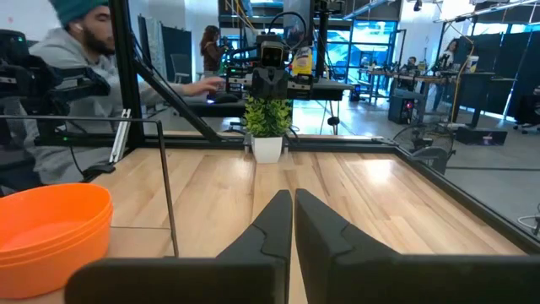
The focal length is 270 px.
Prompt: Ignore everything else; how wide is the white pot at pixel (267,150)?
A. 2.1cm B. 12.6cm C. 6.9cm D. 3.8cm
Response: C

